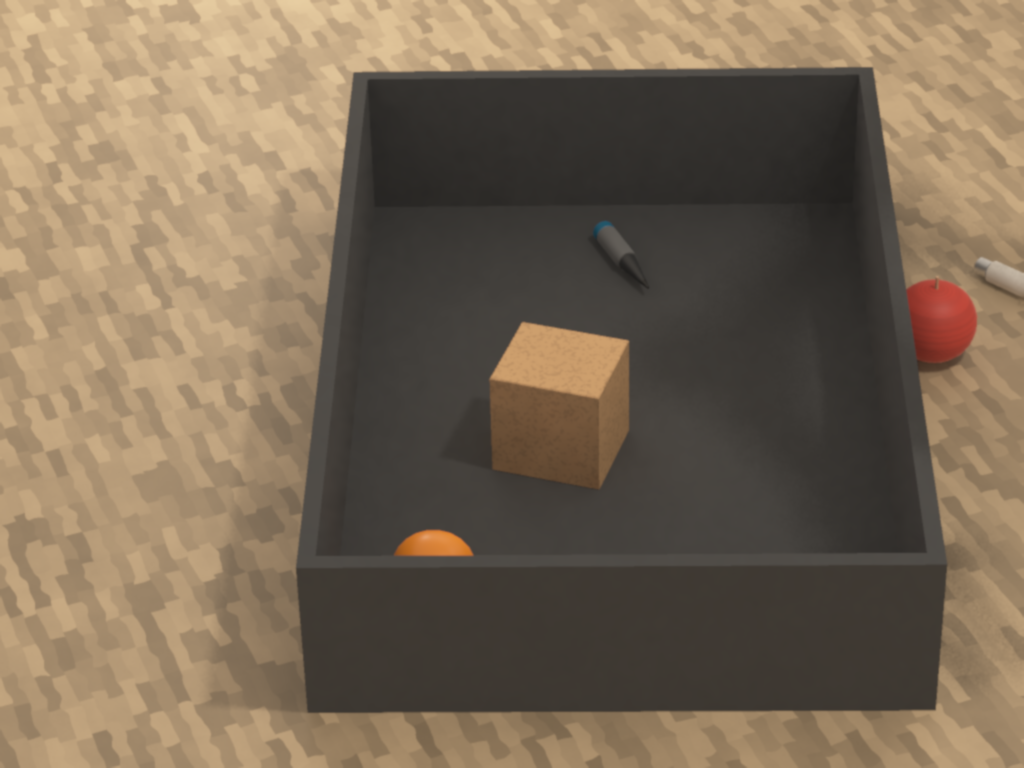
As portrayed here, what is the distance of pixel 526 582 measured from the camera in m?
1.914

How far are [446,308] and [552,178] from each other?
0.538 ft

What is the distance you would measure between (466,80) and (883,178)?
1.121 ft

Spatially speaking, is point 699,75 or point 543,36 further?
point 543,36

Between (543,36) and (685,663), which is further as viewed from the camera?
(543,36)

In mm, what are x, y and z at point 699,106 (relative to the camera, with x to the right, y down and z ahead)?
(145, -214, 2394)

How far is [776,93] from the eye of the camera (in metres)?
2.386

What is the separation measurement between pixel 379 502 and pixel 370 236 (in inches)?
12.74

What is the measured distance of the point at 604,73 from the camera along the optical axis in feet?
7.823

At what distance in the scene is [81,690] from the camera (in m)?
2.004

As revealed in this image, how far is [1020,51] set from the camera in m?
2.635

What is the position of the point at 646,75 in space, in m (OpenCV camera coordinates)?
(0.103, -0.237, 2.381)

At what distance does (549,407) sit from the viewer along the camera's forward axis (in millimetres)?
2127

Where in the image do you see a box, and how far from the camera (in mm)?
[560,405], 2123 mm

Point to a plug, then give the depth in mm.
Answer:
(1001, 275), 2339 mm

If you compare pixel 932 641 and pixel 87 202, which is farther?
pixel 87 202

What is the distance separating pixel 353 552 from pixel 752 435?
30.5 cm

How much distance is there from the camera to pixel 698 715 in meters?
1.972

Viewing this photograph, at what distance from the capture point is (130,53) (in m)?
2.664
